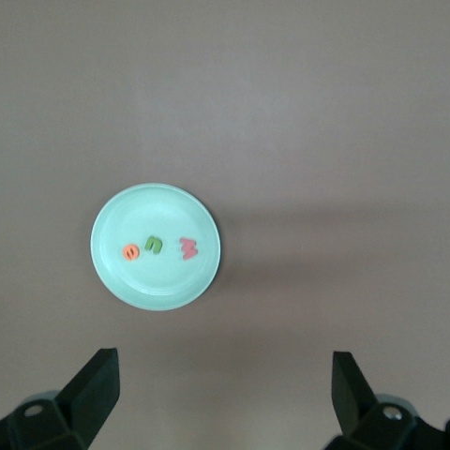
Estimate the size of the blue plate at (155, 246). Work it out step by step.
True size ≈ 19.6 cm
Edge pixels: (91, 247), (219, 247)
Size in the image = 219 - 91 = 128 px
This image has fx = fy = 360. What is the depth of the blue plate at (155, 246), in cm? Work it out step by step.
Depth = focal length * true size / size in the image = 360 * 19.6 / 128 = 55.1 cm
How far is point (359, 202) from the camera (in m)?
0.568
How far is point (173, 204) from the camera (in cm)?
56.2
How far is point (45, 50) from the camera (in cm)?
52.3
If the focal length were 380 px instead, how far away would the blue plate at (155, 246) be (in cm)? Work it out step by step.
Depth = focal length * true size / size in the image = 380 * 19.6 / 128 = 58.2 cm
